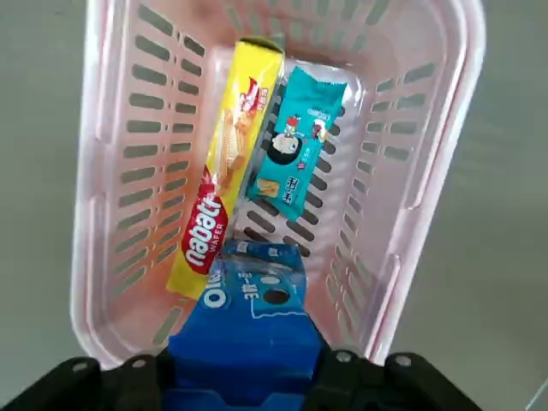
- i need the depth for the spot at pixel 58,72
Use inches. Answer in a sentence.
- I'd say 12.8 inches.
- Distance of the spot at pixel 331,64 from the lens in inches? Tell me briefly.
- Depth: 11.9 inches.
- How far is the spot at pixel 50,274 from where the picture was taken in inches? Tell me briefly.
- Looks like 14.8 inches.
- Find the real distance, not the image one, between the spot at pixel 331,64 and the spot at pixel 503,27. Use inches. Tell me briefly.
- Straight line: 6.0 inches.
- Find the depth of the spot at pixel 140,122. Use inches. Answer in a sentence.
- The camera is 8.6 inches from the spot at pixel 140,122.
